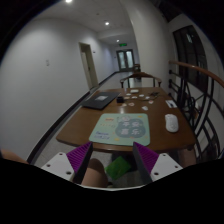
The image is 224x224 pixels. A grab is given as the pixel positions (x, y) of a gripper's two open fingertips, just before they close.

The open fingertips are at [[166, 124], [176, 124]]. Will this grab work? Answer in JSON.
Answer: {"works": false, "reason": "too_narrow"}

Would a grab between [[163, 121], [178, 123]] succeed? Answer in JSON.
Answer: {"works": true}

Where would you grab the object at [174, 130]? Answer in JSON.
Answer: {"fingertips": [[163, 123], [178, 124]]}

